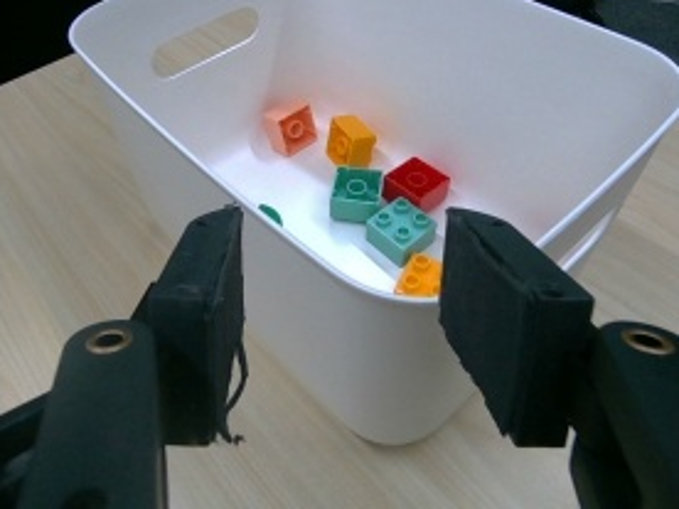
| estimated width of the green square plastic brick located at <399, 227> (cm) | 3.6 |
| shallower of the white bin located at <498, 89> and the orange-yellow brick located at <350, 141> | white bin |
